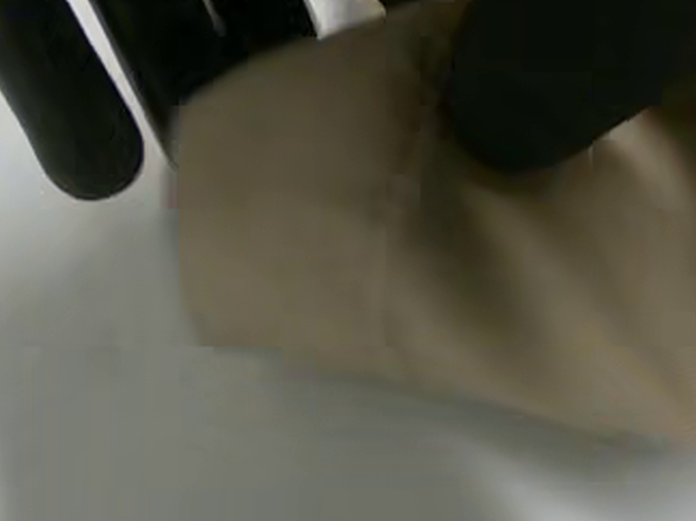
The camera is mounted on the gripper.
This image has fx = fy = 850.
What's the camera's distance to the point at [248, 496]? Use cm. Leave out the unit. 13.6
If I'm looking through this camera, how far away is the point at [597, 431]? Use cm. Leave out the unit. 13.3
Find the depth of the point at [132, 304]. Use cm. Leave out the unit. 17.0
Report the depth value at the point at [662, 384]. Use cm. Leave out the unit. 13.1
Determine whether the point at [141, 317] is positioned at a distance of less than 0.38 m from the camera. Yes.
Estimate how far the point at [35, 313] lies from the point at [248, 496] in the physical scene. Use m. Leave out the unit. 0.067
